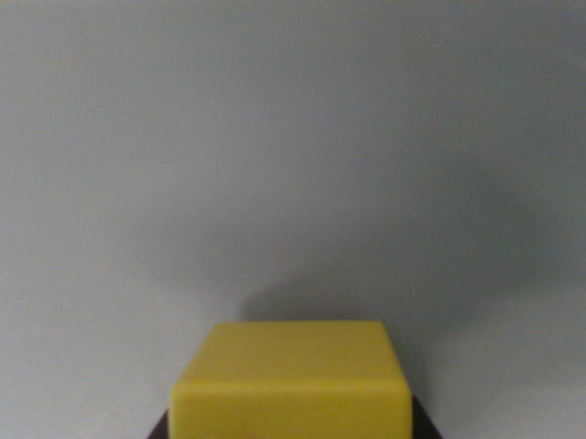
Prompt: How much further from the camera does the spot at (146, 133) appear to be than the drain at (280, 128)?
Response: No drain in view, so I can't say.

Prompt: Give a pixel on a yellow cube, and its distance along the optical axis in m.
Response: (291, 380), 0.106 metres

